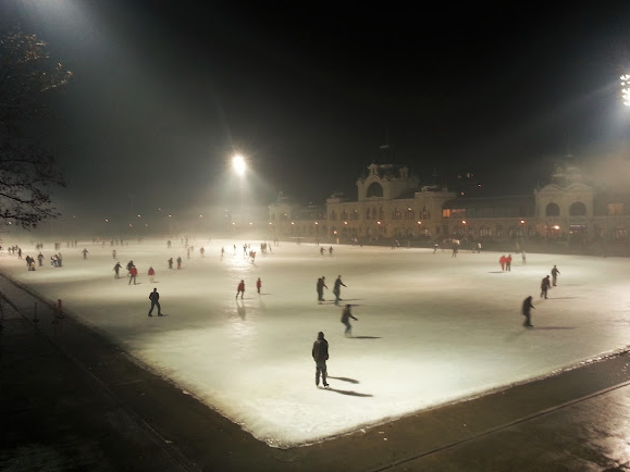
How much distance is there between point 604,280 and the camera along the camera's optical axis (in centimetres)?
2756

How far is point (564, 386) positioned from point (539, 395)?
0.86 metres

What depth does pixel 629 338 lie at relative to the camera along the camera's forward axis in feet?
47.4

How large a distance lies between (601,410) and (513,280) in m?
20.4

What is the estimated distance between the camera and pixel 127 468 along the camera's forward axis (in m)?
7.26

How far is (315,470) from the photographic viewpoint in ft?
23.5

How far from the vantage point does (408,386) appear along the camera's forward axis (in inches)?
424

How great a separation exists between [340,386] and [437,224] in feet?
227

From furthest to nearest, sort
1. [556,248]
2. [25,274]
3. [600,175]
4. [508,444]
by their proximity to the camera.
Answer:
[600,175] > [556,248] > [25,274] > [508,444]

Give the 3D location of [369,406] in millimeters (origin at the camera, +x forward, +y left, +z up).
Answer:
(9692, -1016, -3175)

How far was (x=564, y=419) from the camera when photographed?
8669mm

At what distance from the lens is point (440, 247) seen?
199ft

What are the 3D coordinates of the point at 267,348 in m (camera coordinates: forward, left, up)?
(14.23, 1.30, -3.07)

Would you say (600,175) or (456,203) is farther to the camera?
(456,203)

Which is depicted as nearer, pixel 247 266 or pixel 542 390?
pixel 542 390

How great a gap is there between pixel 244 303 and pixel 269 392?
439 inches

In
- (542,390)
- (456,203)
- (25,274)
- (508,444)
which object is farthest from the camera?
(456,203)

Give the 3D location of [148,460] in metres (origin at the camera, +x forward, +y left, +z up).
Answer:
(7.50, 2.37, -3.21)

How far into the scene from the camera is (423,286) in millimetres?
26224

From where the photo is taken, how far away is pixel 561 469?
702 centimetres

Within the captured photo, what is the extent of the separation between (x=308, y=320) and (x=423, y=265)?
2133 centimetres

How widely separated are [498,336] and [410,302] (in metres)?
6.32
